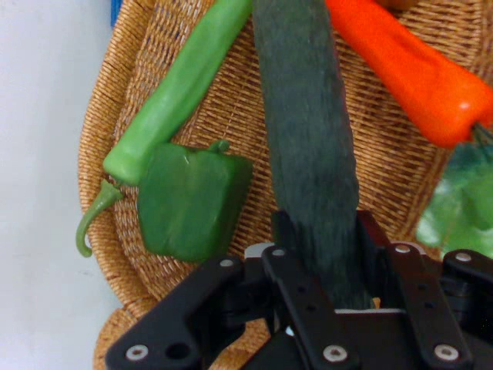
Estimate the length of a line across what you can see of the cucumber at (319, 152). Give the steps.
True size ≈ 3.3 cm
Endpoints: (270, 159), (353, 148)
Apparent size = √((353 − 270)² + (159 − 148)²) = 84 px
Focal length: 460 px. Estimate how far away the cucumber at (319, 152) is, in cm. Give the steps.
Depth = focal length × true size / apparent size = 460 × 3.3 / 84 = 18.1 cm
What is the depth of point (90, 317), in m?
0.378
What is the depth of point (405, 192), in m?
0.307
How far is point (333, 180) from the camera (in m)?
0.179
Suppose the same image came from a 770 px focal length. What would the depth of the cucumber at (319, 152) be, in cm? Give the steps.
Depth = focal length × true size / apparent size = 770 × 3.3 / 84 = 30.2 cm
